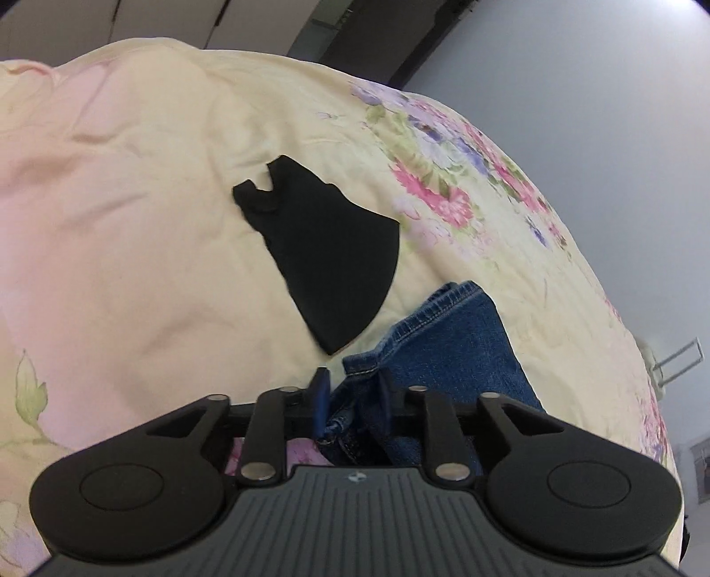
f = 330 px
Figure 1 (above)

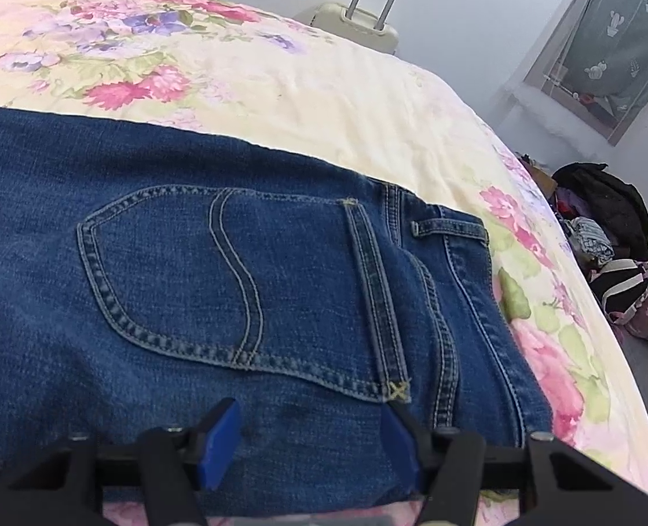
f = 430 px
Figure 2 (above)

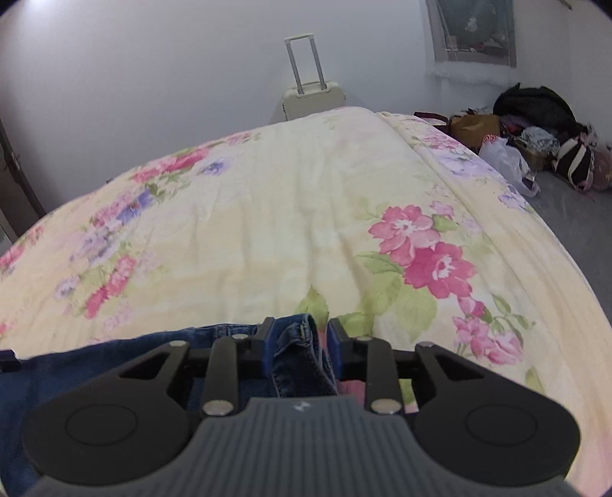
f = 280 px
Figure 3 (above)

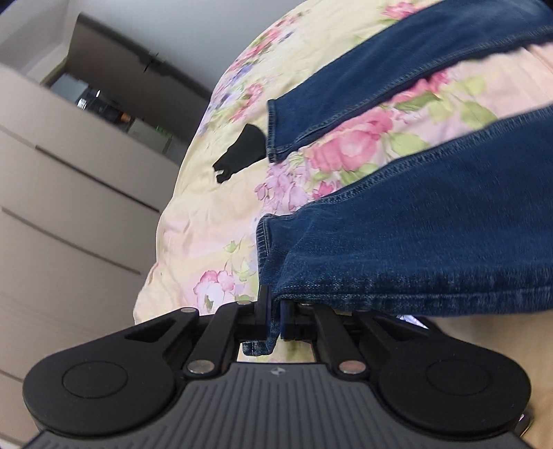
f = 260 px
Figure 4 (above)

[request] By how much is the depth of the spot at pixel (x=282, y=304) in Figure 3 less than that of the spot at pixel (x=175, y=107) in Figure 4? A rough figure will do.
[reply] 79 in
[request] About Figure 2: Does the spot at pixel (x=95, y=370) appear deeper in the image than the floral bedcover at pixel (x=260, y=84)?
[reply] Nope
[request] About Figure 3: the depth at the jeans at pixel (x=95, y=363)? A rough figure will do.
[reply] Approximately 8 in
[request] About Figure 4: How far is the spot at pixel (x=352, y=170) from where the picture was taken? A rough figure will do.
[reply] Approximately 10 in
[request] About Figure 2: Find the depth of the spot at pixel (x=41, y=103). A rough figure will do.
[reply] Approximately 12 in
